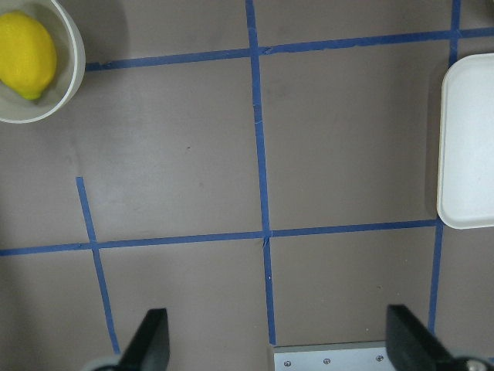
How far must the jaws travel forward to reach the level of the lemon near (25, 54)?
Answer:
Looks like 243mm.
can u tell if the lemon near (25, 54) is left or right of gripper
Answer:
Left!
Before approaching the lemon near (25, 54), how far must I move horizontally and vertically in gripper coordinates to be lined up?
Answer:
It's 253mm to the left and 172mm up.
